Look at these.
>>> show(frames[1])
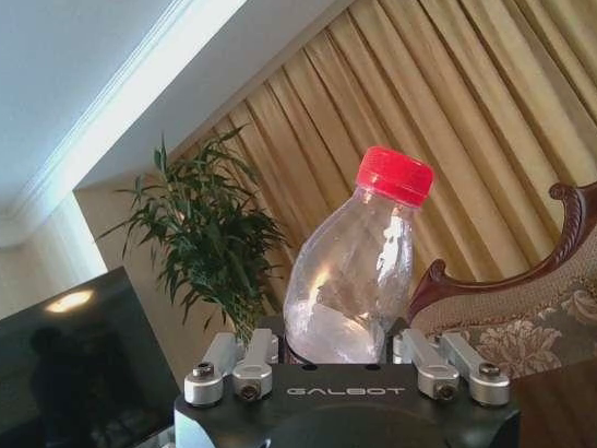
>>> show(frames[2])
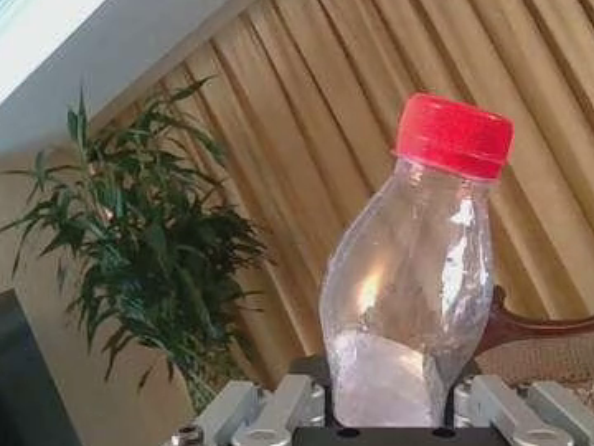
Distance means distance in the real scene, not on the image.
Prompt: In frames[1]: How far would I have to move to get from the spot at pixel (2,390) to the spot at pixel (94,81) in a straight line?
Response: About 1.61 meters, straight-line.

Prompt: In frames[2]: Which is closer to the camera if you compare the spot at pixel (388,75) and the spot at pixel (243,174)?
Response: The closer one is the spot at pixel (388,75).

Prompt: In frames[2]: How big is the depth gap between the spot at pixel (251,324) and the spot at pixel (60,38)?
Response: Depth difference is 0.70 meters.

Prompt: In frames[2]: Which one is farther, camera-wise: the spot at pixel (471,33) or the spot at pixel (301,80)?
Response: The spot at pixel (301,80) is the farther one.

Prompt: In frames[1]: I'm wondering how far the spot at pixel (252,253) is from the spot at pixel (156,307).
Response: The distance is about 0.94 meters.

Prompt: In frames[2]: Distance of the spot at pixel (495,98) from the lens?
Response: 2.28 meters from the camera.

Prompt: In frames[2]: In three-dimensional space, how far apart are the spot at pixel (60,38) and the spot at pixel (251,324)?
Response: It's about 1.43 meters.

